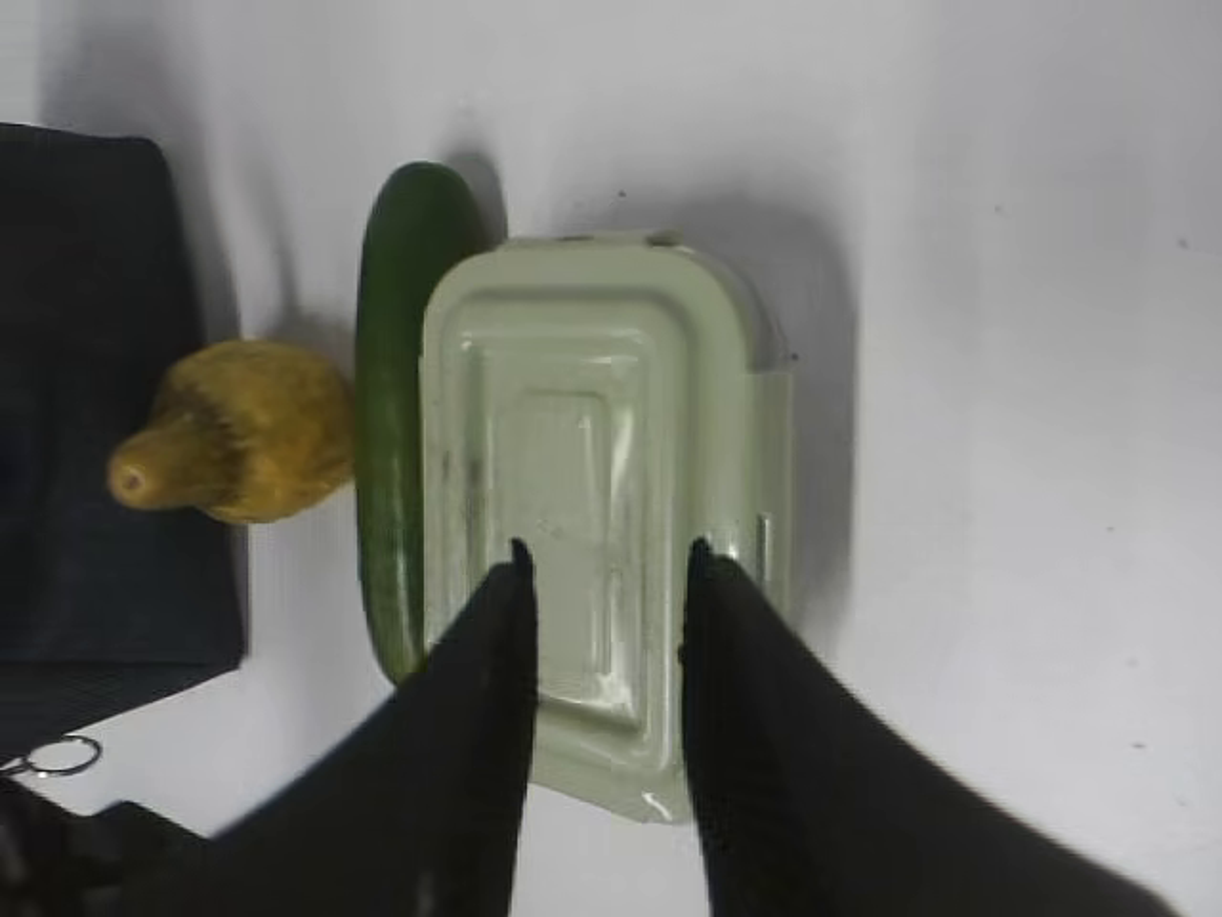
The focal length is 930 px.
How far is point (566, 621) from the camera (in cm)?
23.8
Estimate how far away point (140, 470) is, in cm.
29.3
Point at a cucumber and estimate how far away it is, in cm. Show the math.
Position in the image: (426, 228)
Edge pixels: (366, 621), (437, 166)
Apparent size = √((437 − 366)² + (621 − 166)²) = 461 px
Actual size ≈ 15.0 cm
Distance = focal length × actual size ÷ apparent size = 930 × 15.0 ÷ 461 = 30.3 cm
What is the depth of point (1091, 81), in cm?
21.7
